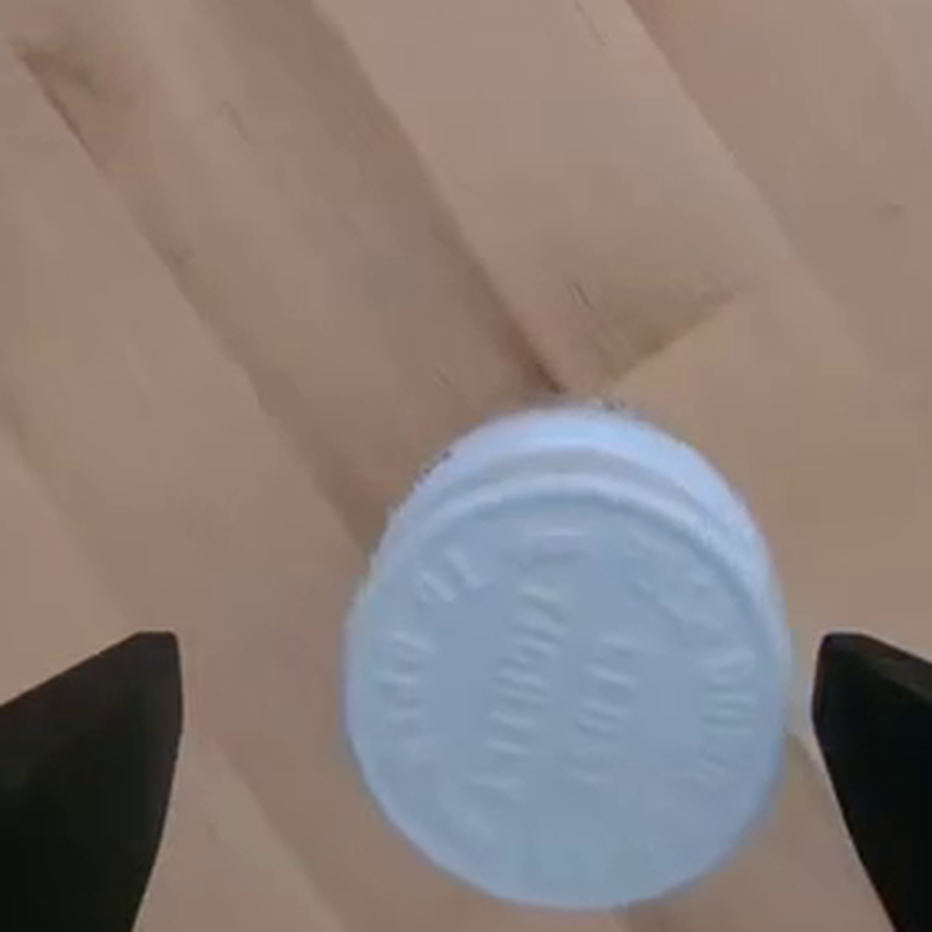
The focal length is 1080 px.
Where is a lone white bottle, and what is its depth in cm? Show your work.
Pixel: (566, 699)
Opposite edges: (342, 657), (791, 657)
Span in the image = 791 - 342 = 449 px
Actual span ≈ 4.1 cm
Distance from the camera = focal length * actual span / span in the image = 1080 * 4.1 / 449 = 9.9 cm
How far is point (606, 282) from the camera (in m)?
0.19
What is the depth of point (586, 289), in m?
0.19
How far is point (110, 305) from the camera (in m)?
0.20
